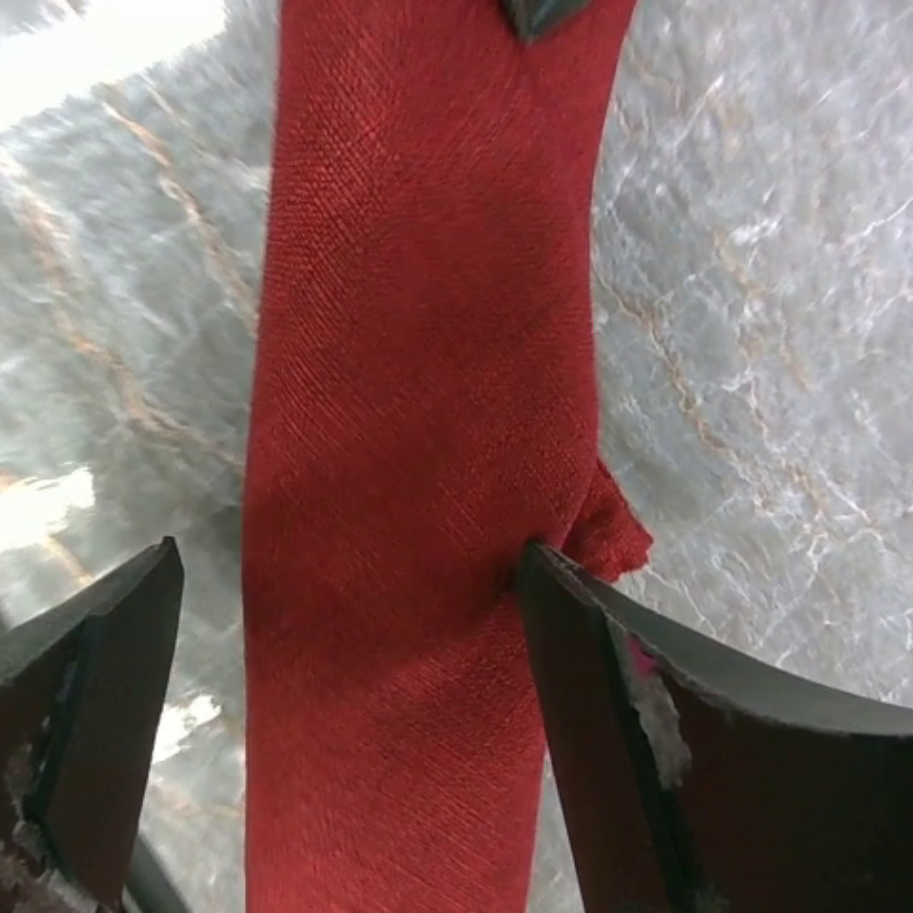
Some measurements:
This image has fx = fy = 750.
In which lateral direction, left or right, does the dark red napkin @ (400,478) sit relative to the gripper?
right
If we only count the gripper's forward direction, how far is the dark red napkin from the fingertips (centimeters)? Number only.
0.9
